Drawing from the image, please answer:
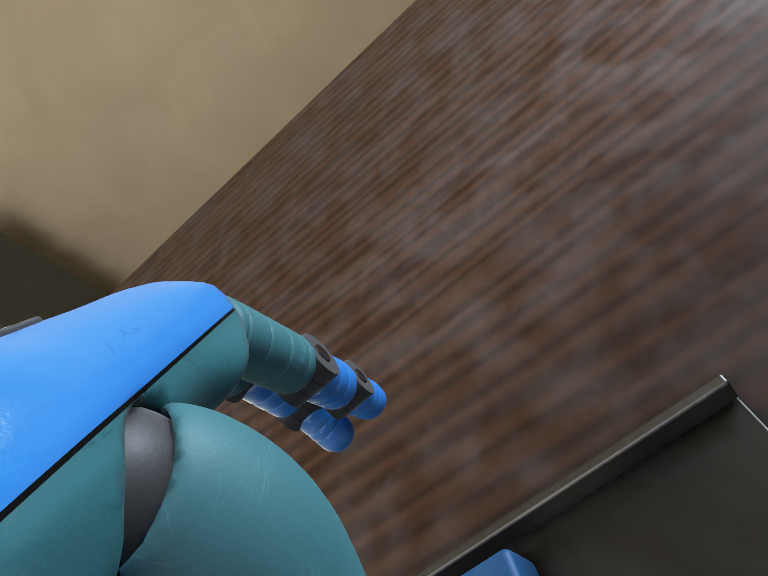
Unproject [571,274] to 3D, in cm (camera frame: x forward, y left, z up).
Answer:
(40.1, -12.8, 0.9)

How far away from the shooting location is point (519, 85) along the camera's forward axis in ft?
1.872

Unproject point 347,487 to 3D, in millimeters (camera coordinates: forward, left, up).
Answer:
(426, 26, -144)

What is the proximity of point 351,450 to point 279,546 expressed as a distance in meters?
0.373

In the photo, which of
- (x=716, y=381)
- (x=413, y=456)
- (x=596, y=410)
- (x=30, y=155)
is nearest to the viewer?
(x=716, y=381)

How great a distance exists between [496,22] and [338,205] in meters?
0.276

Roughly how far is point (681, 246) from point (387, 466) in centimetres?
23.9

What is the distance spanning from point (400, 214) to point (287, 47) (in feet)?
6.194

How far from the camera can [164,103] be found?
224.4cm

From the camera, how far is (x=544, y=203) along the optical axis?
457 millimetres

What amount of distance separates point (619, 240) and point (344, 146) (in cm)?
44.2

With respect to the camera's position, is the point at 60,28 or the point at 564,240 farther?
the point at 60,28

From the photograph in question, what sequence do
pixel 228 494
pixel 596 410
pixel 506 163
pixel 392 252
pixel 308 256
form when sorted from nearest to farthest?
pixel 228 494, pixel 596 410, pixel 506 163, pixel 392 252, pixel 308 256

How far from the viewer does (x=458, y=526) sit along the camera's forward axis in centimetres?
35.1

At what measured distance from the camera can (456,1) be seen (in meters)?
0.777

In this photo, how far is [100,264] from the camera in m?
2.570

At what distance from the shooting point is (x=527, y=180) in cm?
48.5

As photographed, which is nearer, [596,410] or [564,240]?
[596,410]

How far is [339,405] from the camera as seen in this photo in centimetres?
18.6

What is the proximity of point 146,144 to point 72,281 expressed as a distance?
0.612 metres

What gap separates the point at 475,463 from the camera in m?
0.368

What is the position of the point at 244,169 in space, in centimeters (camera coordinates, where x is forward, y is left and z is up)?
(95.1, 22.5, 19.1)

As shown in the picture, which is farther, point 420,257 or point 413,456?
point 420,257
